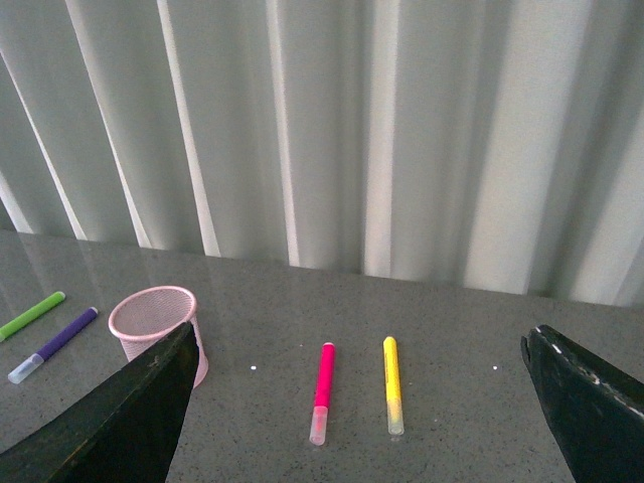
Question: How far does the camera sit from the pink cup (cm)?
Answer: Looks like 47.9cm.

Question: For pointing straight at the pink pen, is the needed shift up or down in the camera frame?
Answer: Down from the camera's view.

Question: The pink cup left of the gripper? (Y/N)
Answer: Y

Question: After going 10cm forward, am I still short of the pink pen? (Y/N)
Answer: Y

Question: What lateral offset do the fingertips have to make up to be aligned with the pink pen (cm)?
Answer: Maybe 0.5cm to the left.

